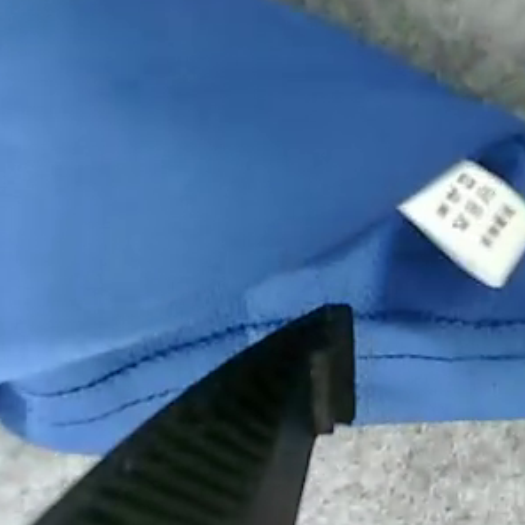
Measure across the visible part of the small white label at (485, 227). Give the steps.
Actual size ≈ 1.6 cm
Opposite edges: (435, 181), (520, 259)
Size in the image = √((520 − 435)² + (259 − 181)²) = 115 px
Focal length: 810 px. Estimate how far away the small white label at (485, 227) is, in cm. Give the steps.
Distance = focal length × actual size ÷ size in the image = 810 × 1.6 ÷ 115 = 11.3 cm
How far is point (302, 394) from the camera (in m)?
0.11
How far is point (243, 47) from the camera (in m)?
0.11
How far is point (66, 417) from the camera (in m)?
0.13
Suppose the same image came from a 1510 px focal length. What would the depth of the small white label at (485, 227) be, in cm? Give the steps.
Distance = focal length × actual size ÷ size in the image = 1510 × 1.6 ÷ 115 = 21.0 cm
